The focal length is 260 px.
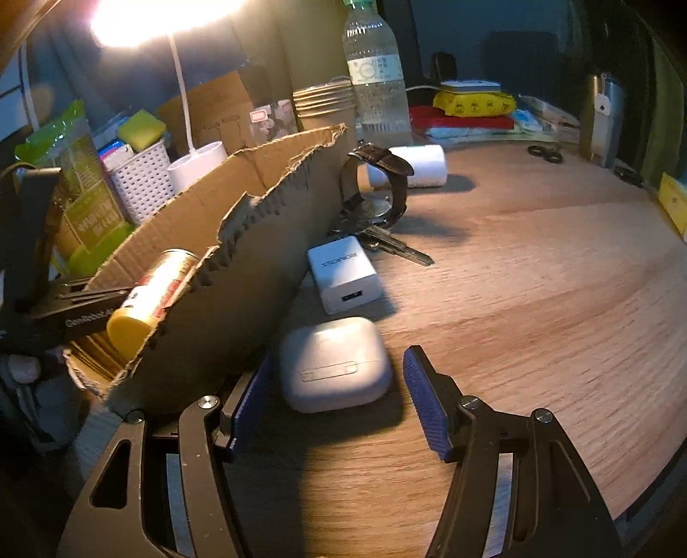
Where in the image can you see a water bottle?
(378, 82)

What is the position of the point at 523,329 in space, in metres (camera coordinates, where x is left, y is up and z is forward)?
(-0.103, -0.027, 0.121)

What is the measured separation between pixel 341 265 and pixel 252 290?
0.06 meters

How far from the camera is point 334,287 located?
145mm

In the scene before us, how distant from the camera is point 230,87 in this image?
0.893 feet

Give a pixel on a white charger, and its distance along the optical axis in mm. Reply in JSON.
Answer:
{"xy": [344, 275], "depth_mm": 150}

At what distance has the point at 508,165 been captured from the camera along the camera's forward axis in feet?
0.85

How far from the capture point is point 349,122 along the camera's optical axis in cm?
28.0

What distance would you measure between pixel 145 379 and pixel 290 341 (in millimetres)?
68

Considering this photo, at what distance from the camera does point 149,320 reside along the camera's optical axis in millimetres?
99

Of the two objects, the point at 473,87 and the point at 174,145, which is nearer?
the point at 473,87

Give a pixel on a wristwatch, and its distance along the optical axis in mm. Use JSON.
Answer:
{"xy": [378, 189], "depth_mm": 255}

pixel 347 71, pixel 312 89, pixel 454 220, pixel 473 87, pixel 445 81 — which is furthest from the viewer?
pixel 347 71

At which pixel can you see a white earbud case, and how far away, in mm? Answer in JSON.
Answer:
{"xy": [335, 365], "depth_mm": 107}

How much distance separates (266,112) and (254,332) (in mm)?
267

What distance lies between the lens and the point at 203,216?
0.721ft

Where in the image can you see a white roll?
(419,168)

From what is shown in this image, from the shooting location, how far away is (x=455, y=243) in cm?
18.1

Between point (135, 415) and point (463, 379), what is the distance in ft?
0.46

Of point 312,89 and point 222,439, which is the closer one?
point 222,439

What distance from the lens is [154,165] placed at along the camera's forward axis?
298 millimetres

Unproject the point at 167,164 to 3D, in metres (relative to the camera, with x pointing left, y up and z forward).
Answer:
(0.265, 0.180, 0.316)
